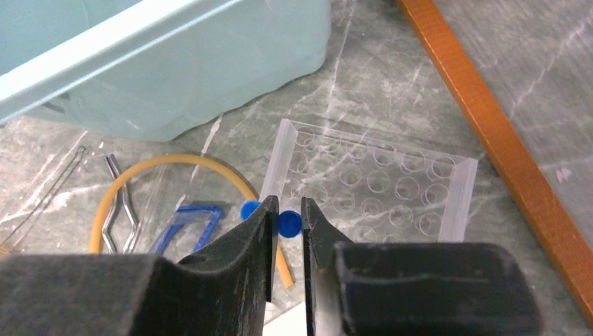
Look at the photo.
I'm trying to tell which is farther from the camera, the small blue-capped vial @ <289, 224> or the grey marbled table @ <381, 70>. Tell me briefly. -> The grey marbled table.
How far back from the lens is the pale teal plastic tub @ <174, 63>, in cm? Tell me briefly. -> Maybe 15.1 cm.
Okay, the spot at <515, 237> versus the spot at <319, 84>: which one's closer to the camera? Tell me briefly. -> The spot at <515, 237>, it seems.
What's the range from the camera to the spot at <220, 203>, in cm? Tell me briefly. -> 25.2 cm or so.
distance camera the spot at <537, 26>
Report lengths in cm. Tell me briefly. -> Looks like 22.8 cm.
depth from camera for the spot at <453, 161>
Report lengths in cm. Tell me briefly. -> Maybe 22.4 cm.
